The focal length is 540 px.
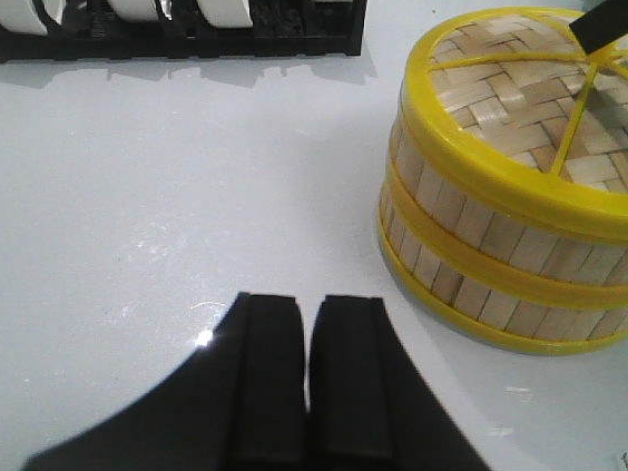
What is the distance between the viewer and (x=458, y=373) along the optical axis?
0.36 meters

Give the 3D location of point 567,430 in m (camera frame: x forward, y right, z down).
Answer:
(0.343, 0.154, 0.118)

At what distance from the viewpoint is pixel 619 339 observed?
38.0 centimetres

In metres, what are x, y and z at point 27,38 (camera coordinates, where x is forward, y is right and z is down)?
(0.560, -0.298, -0.205)

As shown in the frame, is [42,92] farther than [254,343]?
Yes

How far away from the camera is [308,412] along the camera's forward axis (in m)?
0.09

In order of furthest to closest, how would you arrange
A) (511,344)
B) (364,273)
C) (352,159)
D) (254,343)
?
(352,159) → (364,273) → (511,344) → (254,343)

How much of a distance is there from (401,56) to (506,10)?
22.6 cm

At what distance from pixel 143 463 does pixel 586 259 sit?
0.951ft

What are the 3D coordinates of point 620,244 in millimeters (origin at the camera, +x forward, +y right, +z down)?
(289, 160, 4)

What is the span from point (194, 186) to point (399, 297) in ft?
0.65

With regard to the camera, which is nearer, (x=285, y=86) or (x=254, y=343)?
(x=254, y=343)

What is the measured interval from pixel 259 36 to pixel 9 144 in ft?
0.89

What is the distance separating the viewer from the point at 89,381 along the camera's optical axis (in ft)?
1.14

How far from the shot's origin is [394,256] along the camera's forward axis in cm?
40.6

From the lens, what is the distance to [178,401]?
0.254 ft

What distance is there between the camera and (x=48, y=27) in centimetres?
55.3

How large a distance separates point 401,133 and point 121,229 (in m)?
0.23

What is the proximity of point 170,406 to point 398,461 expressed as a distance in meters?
0.03

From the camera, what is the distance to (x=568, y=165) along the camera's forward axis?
287 millimetres

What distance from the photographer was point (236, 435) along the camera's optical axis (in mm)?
76

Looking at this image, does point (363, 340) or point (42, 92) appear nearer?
point (363, 340)

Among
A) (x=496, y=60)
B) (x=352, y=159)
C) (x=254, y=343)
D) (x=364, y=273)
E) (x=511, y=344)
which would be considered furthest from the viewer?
(x=352, y=159)
